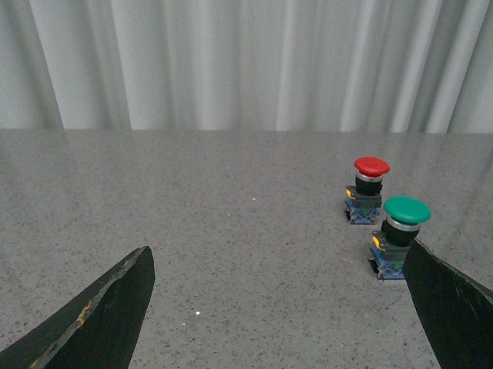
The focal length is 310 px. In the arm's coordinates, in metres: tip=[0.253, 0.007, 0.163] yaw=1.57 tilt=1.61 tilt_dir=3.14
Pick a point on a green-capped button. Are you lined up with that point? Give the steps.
Green-capped button: at (408, 211)
Going straight down, the gripper lands: below the picture
Offset right in the picture ≈ 0.133 m
Offset up in the picture ≈ 0.144 m
Picture right, in the arm's axes = (cos(yaw), sin(yaw)) = (cos(1.57), sin(1.57)) = (0.001, 1.000)
Picture up, in the arm's axes = (-sin(yaw), cos(yaw)) = (-1.000, 0.001)
Move = offset right × picture right + offset up × picture up = 0.133 × (0.001, 1.000) + 0.144 × (-1.000, 0.001) = (-0.144, 0.133) m
Goal = tip + move = (0.253, 0.007) + (-0.144, 0.133) = (0.109, 0.140) m
Length of the move = √((-0.144)² + 0.133²) = 0.196 m
Lined up (within 0.02 m)? 0.196 ≥ 0.02, so no
